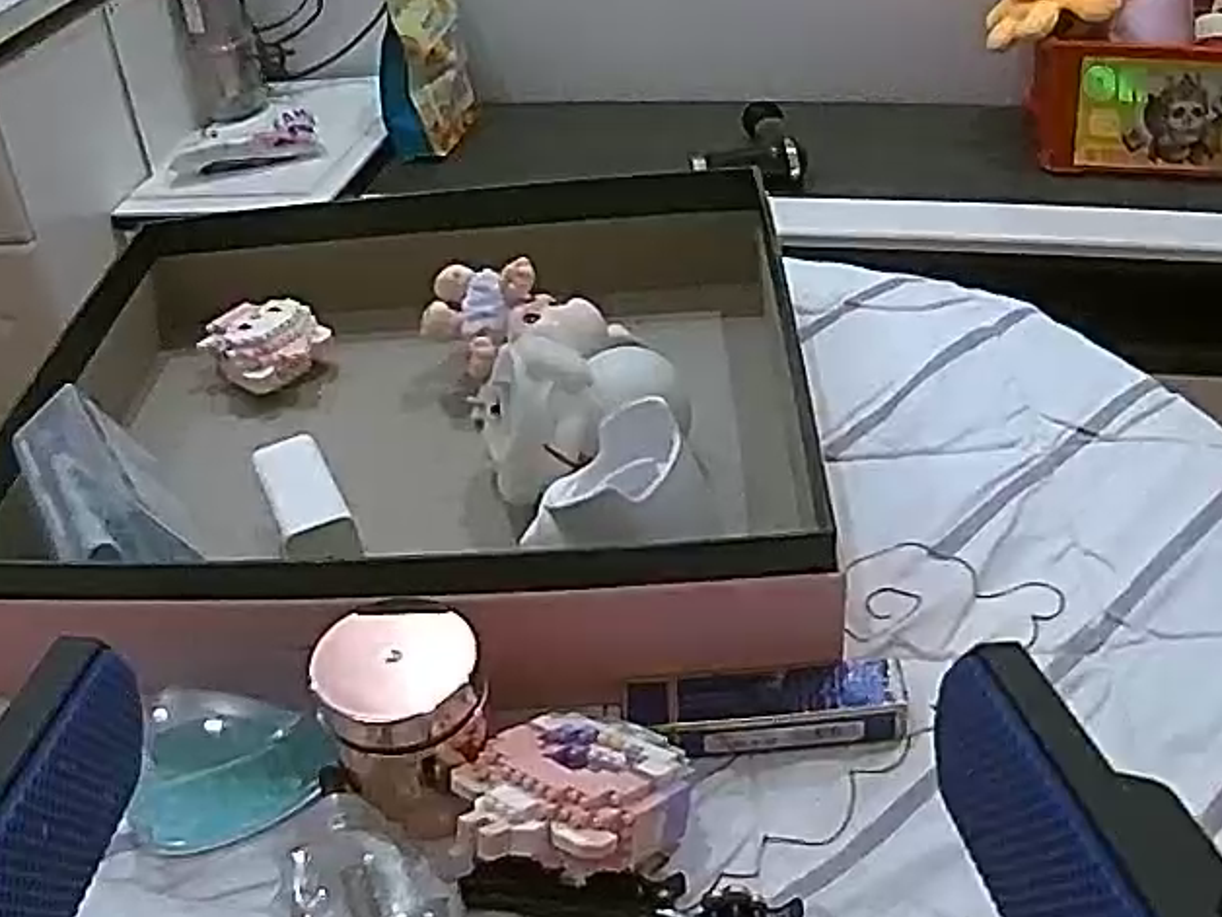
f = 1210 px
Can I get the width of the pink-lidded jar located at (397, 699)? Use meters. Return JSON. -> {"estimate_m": 0.039}
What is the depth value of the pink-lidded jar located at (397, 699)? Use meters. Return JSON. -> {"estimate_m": 0.288}
